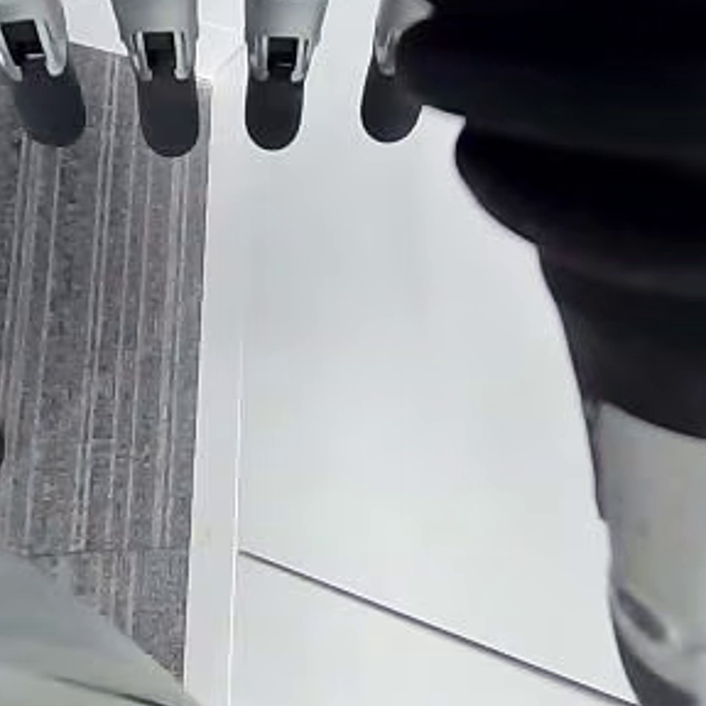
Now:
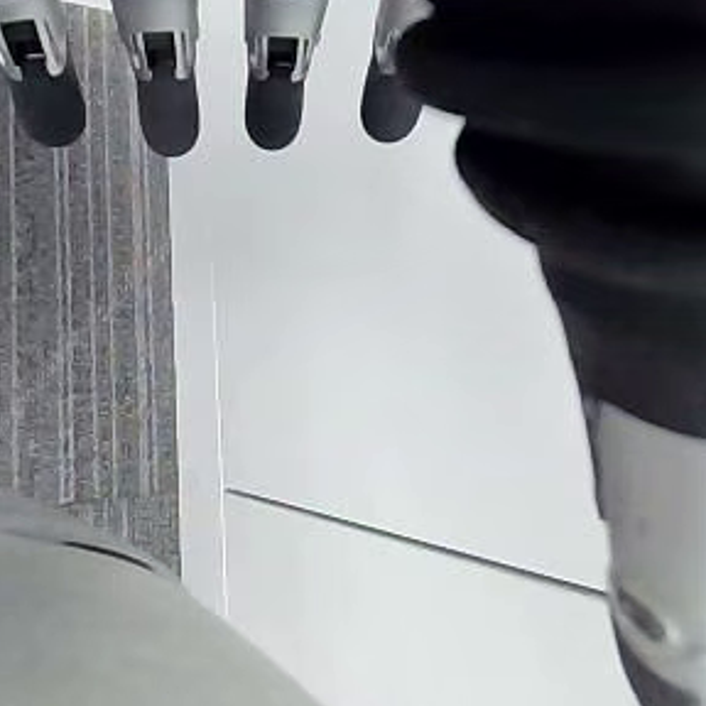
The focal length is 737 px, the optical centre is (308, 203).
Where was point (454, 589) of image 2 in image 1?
[472, 681]
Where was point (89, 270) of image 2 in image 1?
[119, 316]
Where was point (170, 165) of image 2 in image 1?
[206, 216]
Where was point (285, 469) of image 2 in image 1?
[300, 535]
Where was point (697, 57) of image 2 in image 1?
on the gripper
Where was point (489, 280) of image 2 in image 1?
[525, 359]
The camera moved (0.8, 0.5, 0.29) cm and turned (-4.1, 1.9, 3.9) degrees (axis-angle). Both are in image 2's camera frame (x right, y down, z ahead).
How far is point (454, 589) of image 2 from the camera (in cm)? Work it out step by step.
Same point in image 1: (472, 681)
Lens distortion: small
Corrected for the turn = (472, 681) rotated by (4.1, -1.9, -3.9) degrees = (469, 596)
Disparity in x = 469 − 454 = 15 px
Pixels from centre = 469 − 308 = 161 px
Depth = (focal length × move right − pixels from centre × move ahead) ÷ disparity = (737 × 0.8 − 161 × 0.29) ÷ 15 = (589.6 − 46.69) ÷ 15 = 542.91 ÷ 15 = 36.2 cm
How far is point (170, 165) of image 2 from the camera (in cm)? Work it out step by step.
Same point in image 1: (206, 216)
Lens distortion: small
Corrected for the turn = (206, 216) rotated by (4.1, -1.9, -3.9) degrees = (180, 171)
Disparity in x = 180 − 170 = 10 px
Pixels from centre = 180 − 308 = -128 px
Depth = (focal length × move right − pixels from centre × move ahead) ÷ disparity = (737 × 0.8 − (-128) × 0.29) ÷ 10 = (589.6 − (-37.12)) ÷ 10 = 626.72 ÷ 10 = 62.7 cm
